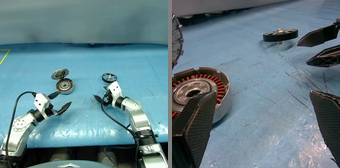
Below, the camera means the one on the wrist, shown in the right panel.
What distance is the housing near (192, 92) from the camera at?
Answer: Estimated at 17.6 centimetres.
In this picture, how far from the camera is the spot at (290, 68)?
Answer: Roughly 26.1 centimetres from the viewpoint.
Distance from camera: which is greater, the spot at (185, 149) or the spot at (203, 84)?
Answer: The spot at (203, 84), it's more distant.
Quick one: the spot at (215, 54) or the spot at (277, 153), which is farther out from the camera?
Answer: Looks like the spot at (215, 54).
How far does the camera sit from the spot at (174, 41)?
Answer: 15.9 centimetres.
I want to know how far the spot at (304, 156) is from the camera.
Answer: Somewhere near 14.2 centimetres.
